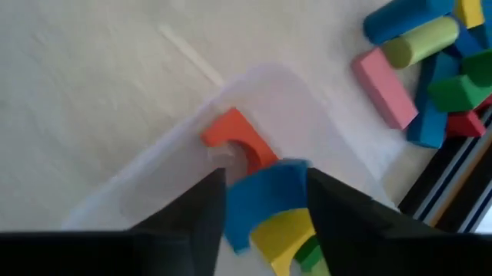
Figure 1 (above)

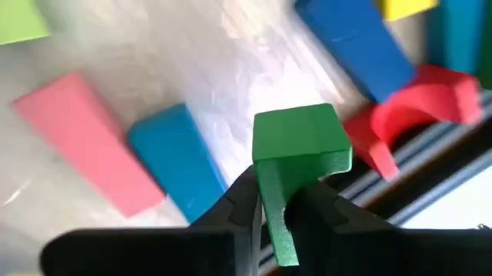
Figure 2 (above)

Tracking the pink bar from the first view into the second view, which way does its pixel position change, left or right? Left.
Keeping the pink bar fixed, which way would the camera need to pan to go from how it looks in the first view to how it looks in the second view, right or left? Right.
